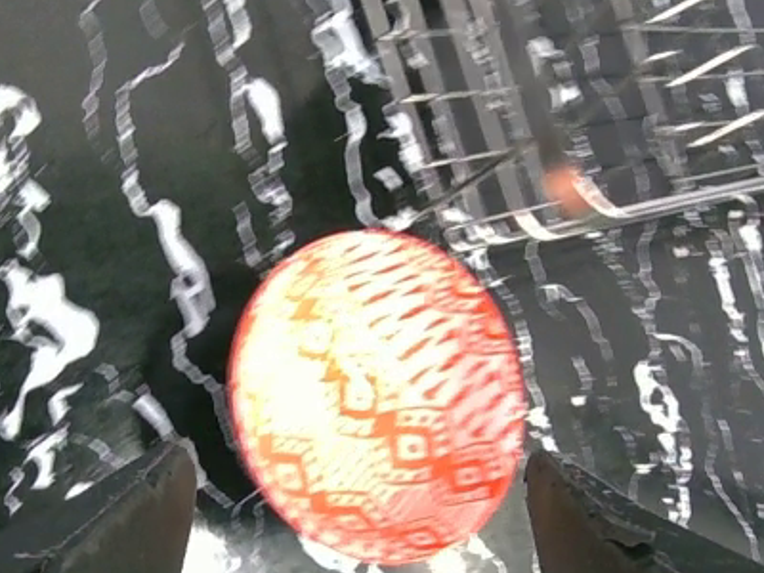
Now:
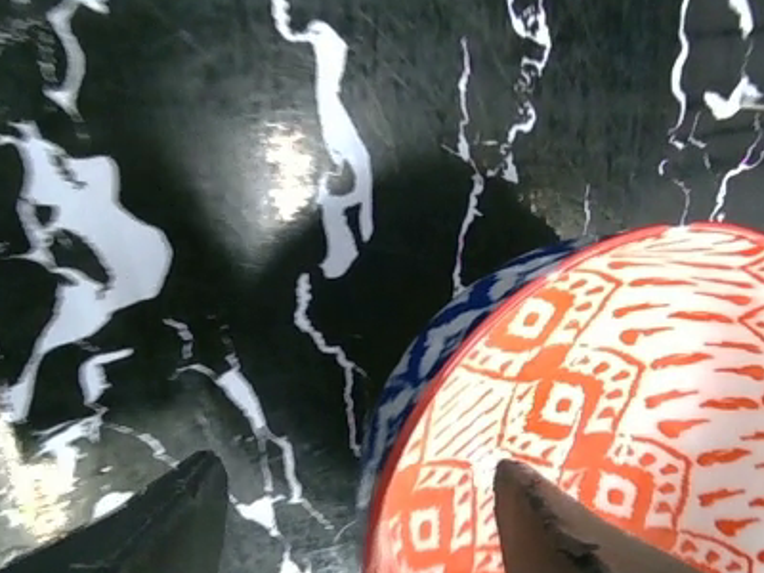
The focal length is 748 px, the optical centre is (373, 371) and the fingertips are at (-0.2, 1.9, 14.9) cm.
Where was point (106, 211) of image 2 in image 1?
[58, 304]
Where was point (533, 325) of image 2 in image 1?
[319, 343]
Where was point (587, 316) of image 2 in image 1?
[351, 333]
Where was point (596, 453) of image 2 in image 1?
[391, 423]
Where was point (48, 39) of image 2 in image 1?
[16, 225]
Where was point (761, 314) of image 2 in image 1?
[435, 292]
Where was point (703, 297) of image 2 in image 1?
[406, 297]
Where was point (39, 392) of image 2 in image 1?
[25, 417]
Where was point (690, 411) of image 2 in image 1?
[435, 378]
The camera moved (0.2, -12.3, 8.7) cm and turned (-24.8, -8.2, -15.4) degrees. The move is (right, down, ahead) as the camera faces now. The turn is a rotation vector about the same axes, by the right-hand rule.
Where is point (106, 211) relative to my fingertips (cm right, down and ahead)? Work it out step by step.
Same point in image 1: (58, 304)
Lens distortion: small
Without the rotation = (58, 304) rotated by (24.8, 8.2, 15.4) degrees = (215, -126)
Shift in y = -126 - 211 = -337 px
Pixels from centre = -126 - 371 = -497 px
Depth = (focal length * move down - pixels from centre * move ahead) / shift = (748 * (-12.3) - (-497) * 8.7) / (-337) = (-9200.4 - (-4323.9)) / (-337) = -4876.5 / (-337) = 14.5 cm
Right of the camera = (x - centre x) * depth / focal length = (106 - 373) * 14.5 / 748 = -5.2 cm
Down from the camera = (y - centre y) * depth / focal length = (211 - 371) * 14.5 / 748 = -3.1 cm
From the fingertips = (right, down, depth) - fingertips = (-5.2, -3.1, 14.5) - (-0.2, 1.9, 14.9) = (-5.0, -5.0, -0.4) cm
Would closing now pinch that exact spot? no
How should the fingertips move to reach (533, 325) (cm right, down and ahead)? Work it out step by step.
Same point in image 1: (319, 343)
Lens distortion: small
Without the rotation = (319, 343) rotated by (24.8, 8.2, 15.4) degrees = (485, -6)
Shift in y = -6 - 325 = -331 px
Pixels from centre = -6 - 371 = -377 px
Depth = (focal length * move down - pixels from centre * move ahead) / shift = (748 * (-12.3) - (-377) * 8.7) / (-331) = (-9200.4 - (-3279.9)) / (-331) = -5920.5 / (-331) = 17.9 cm
Right of the camera = (x - centre x) * depth / focal length = (533 - 373) * 17.9 / 748 = 3.8 cm
Down from the camera = (y - centre y) * depth / focal length = (325 - 371) * 17.9 / 748 = -1.1 cm
From the fingertips = (right, down, depth) - fingertips = (3.8, -1.1, 17.9) - (-0.2, 1.9, 14.9) = (4.0, -3.0, 3.0) cm
Would closing now pinch that exact spot? no
